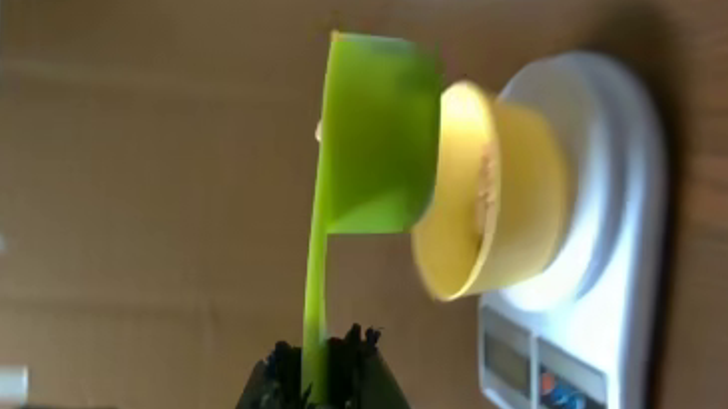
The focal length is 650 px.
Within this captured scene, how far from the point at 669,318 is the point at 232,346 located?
921 millimetres

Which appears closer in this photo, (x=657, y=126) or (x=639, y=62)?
(x=657, y=126)

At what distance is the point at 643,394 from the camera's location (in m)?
0.32

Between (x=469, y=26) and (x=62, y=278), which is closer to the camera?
(x=469, y=26)

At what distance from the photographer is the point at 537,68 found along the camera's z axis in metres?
0.38

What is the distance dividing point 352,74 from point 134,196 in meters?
1.03

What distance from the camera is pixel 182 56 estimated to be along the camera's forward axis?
1071mm

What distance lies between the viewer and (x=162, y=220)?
108.9cm

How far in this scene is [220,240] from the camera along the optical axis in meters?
1.11

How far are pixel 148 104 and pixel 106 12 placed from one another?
16.8cm

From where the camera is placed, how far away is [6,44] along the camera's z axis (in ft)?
3.31

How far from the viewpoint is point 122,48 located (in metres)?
1.05

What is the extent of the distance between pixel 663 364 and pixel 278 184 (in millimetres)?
868

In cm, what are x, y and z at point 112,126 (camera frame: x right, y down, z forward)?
(-42.6, -13.2, 105.6)

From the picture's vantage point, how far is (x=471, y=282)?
1.090 feet

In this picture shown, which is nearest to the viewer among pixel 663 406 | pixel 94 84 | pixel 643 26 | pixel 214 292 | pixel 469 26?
pixel 663 406

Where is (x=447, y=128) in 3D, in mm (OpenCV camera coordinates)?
(50, -47, 404)
